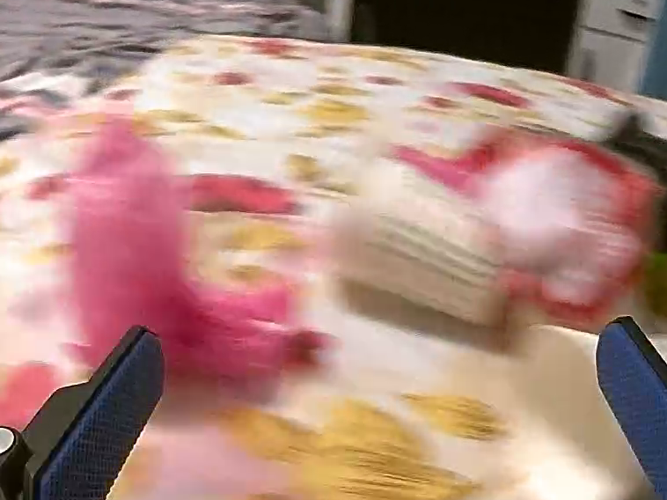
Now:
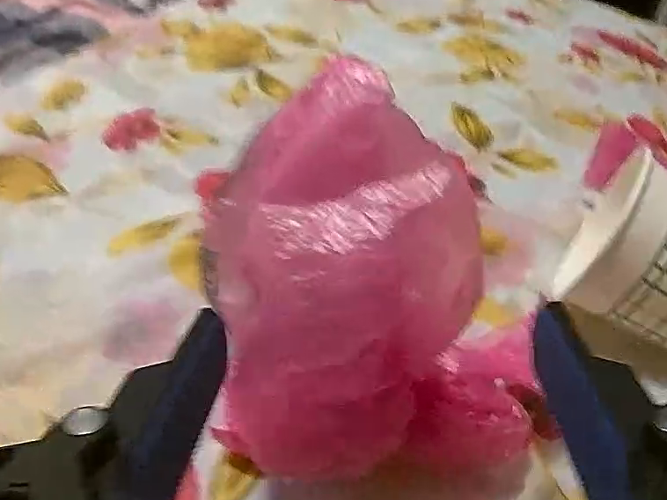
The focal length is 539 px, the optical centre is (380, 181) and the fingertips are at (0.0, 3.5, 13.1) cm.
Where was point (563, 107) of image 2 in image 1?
[394, 146]
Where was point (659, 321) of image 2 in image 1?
[417, 284]
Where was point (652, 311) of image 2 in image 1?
[409, 277]
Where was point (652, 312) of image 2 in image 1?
[409, 278]
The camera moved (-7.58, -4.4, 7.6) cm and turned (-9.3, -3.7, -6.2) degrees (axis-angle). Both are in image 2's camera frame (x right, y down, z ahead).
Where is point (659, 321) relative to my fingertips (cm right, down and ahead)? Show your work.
Same point in image 1: (417, 284)
Lens distortion: too large to triangulate
Estimated depth ~ 17.5 cm
Right of the camera ~ 10.3 cm
Down from the camera ~ 5.2 cm
Offset = (right, down, depth) - fingertips = (10.3, 5.2, 17.5) - (0.0, 3.5, 13.1) = (10.3, 1.7, 4.4) cm
If I closed now, would that point be between the fingertips? no
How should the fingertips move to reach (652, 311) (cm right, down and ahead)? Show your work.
Same point in image 1: (409, 277)
Lens distortion: too large to triangulate
Estimated depth ~ 17.4 cm
Right of the camera ~ 9.9 cm
Down from the camera ~ 4.7 cm
Offset = (right, down, depth) - fingertips = (9.9, 4.7, 17.4) - (0.0, 3.5, 13.1) = (9.9, 1.2, 4.3) cm
If I closed now, would that point be between the fingertips? no
